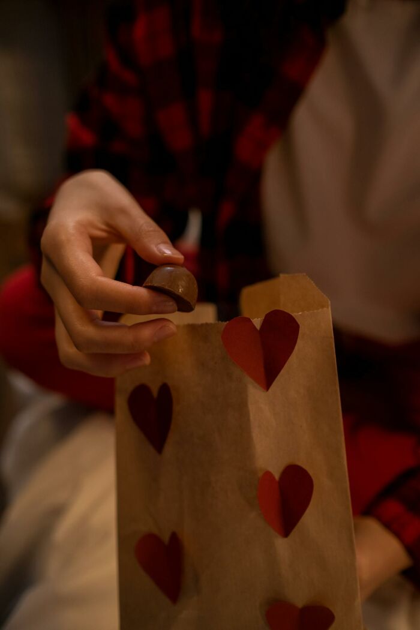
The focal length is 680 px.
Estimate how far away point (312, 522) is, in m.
0.368
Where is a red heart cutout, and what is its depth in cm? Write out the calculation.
Location: (261, 344)
Edge pixels: (232, 360), (298, 326)
Span in the image = sqrt((298 - 232)^2 + (360 - 326)^2) = 74 px
Physical span: about 4.0 cm
Depth = focal length * physical span / span in the image = 680 * 4.0 / 74 = 36.8 cm
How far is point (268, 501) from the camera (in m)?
0.371
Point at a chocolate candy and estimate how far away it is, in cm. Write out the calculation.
Location: (174, 285)
Edge pixels: (153, 269), (196, 300)
Span in the image = sqrt((196 - 153)^2 + (300 - 269)^2) = 53 px
Physical span: about 2.8 cm
Depth = focal length * physical span / span in the image = 680 * 2.8 / 53 = 35.9 cm
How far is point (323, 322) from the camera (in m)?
0.357
